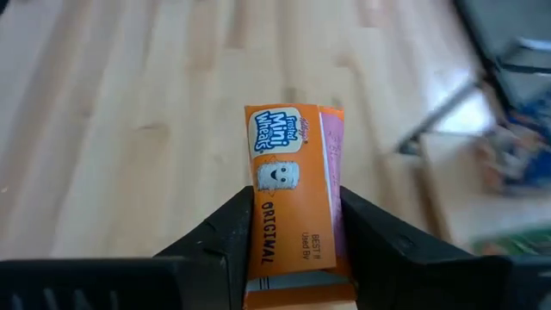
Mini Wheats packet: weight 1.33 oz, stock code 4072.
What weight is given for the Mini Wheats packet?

The weight given is 1.33 oz.

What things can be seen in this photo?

There is an orange snack packet, a pair of dark gripper fingers, a pale wooden surface, and some blurry objects on the right.

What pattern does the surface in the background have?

It has a pale wood grain with long strips in slightly different shades.

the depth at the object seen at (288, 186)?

around 8.8 cm

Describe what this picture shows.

A dark gripper holds up a small orange packet of Mini Wheats above a pale wooden surface, with blurred items off to the right.

